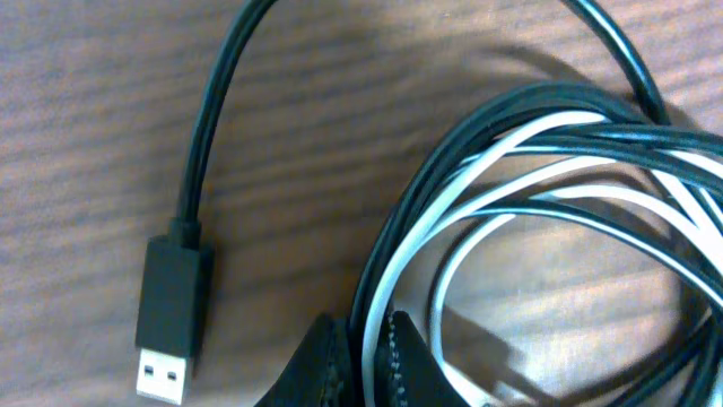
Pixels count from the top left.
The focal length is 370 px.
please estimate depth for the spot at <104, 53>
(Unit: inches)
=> 3.4in
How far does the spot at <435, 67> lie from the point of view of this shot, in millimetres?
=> 96mm
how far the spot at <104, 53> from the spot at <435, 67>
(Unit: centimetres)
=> 8.1cm
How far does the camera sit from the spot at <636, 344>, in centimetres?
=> 10.8cm
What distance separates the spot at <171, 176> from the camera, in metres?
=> 0.090m
